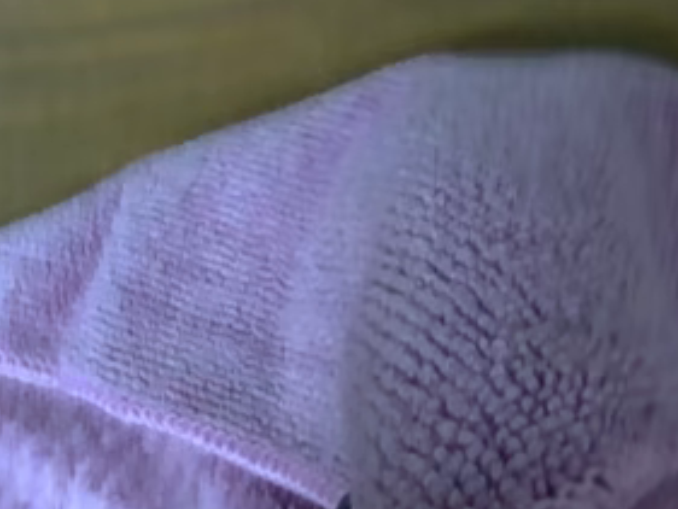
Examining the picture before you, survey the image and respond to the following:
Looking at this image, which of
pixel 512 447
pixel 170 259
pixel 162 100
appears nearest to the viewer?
pixel 512 447

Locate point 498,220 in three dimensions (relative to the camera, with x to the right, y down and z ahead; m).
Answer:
(0.024, -0.005, 0.116)

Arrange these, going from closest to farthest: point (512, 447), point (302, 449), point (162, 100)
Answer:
point (512, 447)
point (302, 449)
point (162, 100)

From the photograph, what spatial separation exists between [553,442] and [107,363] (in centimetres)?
11.3

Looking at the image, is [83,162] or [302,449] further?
[83,162]

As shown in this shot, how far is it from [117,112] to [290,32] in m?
0.049

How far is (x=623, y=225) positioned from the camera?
12.6 cm

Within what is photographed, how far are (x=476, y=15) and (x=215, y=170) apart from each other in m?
0.067

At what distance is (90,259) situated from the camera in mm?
183

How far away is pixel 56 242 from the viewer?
0.618 feet

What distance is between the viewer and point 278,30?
19.0cm

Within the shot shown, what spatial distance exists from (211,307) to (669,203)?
9.4 cm

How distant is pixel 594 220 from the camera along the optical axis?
0.122 meters

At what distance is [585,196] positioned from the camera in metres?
0.125

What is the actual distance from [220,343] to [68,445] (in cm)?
4.4

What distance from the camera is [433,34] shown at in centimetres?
17.6

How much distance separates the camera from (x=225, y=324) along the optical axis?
166 mm

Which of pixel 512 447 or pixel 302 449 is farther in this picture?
pixel 302 449

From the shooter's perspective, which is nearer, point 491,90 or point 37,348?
point 491,90

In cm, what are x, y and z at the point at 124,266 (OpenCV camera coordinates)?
(-4.8, 0.3, 17.8)

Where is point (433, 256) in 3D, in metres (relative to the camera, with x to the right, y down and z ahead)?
(0.013, 0.000, 0.110)

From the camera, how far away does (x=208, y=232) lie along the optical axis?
172 mm

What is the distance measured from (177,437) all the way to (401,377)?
84mm
